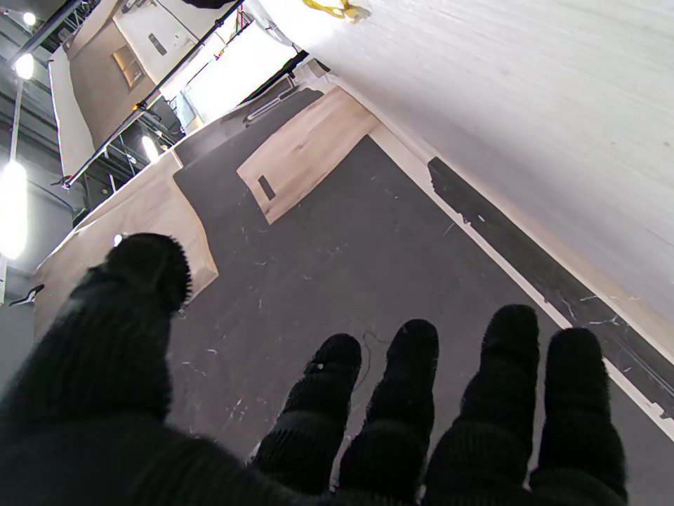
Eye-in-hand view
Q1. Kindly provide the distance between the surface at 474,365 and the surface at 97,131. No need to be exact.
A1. 2034 millimetres

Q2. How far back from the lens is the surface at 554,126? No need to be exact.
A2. 302 millimetres

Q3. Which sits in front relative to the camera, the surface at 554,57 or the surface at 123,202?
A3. the surface at 554,57

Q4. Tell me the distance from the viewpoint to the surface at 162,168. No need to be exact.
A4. 1013 millimetres

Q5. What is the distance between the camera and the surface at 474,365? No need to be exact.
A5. 513 millimetres

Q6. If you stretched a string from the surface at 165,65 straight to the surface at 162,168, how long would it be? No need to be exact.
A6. 1101 millimetres

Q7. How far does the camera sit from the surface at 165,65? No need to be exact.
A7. 1824 millimetres

